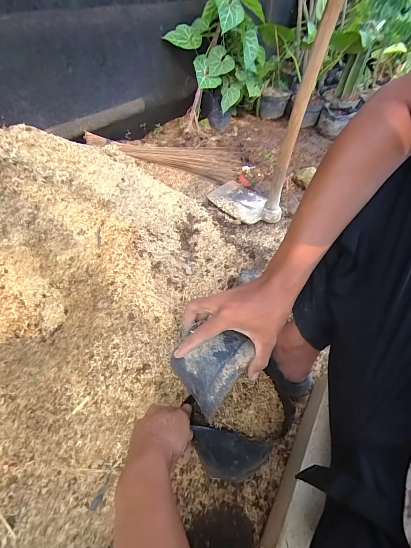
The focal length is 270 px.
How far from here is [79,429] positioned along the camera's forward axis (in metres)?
0.476

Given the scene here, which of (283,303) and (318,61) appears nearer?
(283,303)

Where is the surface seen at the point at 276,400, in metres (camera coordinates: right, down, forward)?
(0.121, 0.217, 0.459)

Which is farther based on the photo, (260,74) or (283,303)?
(260,74)

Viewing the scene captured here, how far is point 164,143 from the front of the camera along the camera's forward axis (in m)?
1.509

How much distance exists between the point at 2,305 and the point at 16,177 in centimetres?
34.5

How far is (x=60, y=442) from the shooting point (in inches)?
18.41

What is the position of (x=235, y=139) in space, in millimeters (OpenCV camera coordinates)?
(168, -749, 1486)

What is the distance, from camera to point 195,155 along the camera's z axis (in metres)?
1.062

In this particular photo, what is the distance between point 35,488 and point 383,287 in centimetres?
62.3

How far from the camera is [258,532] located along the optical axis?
434mm

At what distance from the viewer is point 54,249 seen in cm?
73.3

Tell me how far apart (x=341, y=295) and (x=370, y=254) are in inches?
3.20

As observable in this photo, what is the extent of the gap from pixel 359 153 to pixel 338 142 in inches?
1.15

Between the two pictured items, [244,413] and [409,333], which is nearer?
[409,333]

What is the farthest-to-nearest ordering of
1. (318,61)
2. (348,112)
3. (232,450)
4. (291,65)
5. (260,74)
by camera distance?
(291,65), (260,74), (348,112), (318,61), (232,450)

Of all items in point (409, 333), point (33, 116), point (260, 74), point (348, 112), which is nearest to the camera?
point (409, 333)

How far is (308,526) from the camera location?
36.6 centimetres

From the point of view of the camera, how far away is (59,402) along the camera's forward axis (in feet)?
1.631

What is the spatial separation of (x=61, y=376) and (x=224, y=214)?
0.742m

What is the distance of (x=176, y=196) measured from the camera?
101.5 cm

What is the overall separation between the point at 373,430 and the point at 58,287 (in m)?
0.712

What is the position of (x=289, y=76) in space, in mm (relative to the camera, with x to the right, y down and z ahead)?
(629, -1483, 2013)
